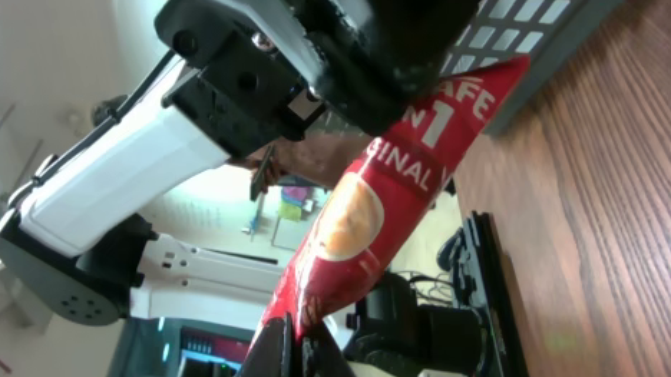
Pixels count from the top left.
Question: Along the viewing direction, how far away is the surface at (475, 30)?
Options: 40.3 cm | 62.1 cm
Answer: 40.3 cm

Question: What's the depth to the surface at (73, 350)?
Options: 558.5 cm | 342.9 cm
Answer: 342.9 cm

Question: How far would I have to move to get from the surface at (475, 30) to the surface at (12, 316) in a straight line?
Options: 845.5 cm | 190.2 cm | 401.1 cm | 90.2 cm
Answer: 401.1 cm

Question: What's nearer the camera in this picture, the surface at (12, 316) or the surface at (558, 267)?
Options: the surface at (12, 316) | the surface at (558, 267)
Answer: the surface at (558, 267)

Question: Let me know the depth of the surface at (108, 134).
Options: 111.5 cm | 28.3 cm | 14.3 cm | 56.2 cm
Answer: 28.3 cm

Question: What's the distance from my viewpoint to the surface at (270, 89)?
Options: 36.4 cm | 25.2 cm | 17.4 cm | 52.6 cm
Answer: 17.4 cm

